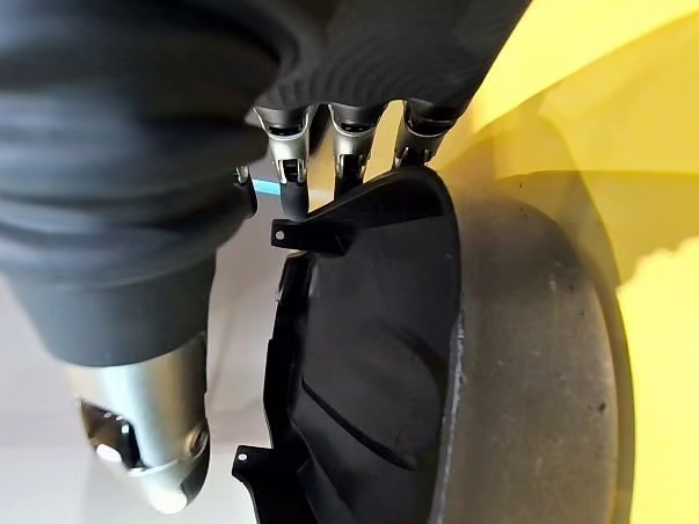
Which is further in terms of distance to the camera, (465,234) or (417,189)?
(417,189)

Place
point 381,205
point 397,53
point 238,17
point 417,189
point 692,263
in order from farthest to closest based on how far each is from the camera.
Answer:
point 381,205
point 417,189
point 692,263
point 397,53
point 238,17

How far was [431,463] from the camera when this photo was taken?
0.496 feet

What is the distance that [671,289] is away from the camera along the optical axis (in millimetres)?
96

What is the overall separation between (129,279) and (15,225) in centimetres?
1.5

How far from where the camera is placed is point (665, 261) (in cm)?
9.8

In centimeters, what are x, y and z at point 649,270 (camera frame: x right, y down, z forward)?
(7.9, 0.2, 10.1)

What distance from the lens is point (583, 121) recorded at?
122mm

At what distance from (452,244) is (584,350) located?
0.049 metres

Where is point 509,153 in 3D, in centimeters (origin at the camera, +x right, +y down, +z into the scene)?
(6.4, -4.3, 15.2)

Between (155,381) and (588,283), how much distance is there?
116 millimetres

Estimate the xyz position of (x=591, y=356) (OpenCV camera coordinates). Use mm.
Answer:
(65, 26, 101)

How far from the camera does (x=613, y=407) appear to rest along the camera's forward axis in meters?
0.100

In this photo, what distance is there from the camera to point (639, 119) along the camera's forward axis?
10.6 cm

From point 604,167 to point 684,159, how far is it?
0.021m

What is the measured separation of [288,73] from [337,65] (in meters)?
0.010

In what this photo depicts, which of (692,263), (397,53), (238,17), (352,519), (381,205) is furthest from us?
(352,519)

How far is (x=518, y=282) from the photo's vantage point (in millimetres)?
98

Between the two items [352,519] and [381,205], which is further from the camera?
[352,519]

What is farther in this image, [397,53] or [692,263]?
[692,263]

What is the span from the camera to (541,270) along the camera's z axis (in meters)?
0.102

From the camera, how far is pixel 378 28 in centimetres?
6.3

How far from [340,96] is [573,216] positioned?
8.7cm
